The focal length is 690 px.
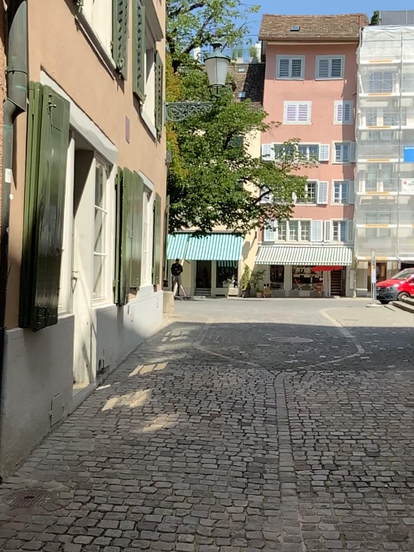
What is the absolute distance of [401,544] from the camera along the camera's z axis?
3.22m

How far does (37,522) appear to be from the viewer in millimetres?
3414

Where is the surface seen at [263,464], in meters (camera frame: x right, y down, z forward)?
(0.36, 1.20, 4.37)

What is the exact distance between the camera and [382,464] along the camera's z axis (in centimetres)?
436

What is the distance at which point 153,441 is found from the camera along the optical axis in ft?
15.8

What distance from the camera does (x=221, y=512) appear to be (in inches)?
142

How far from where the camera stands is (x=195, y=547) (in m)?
3.18

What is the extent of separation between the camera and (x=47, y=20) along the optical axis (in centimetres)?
499

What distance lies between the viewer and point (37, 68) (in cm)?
465

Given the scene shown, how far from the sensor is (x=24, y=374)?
4528 millimetres
